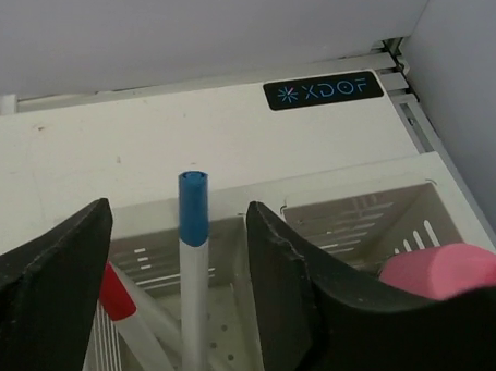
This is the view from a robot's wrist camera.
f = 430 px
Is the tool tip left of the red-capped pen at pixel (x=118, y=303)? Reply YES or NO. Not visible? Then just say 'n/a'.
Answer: NO
